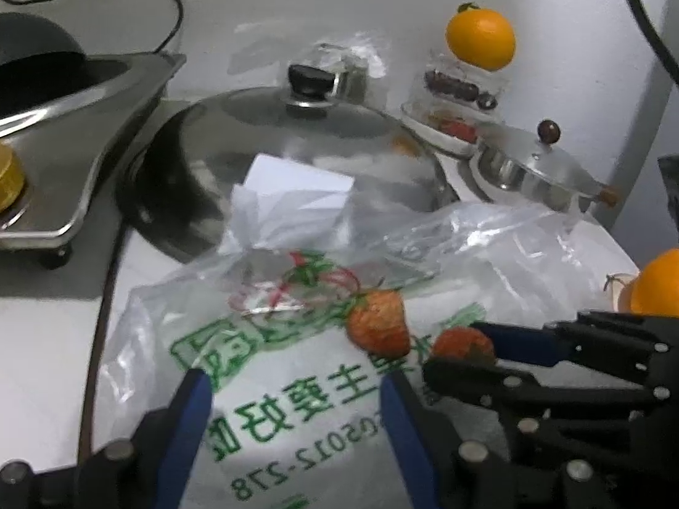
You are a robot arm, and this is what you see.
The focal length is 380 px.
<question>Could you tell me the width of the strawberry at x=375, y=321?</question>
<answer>3.1 cm</answer>
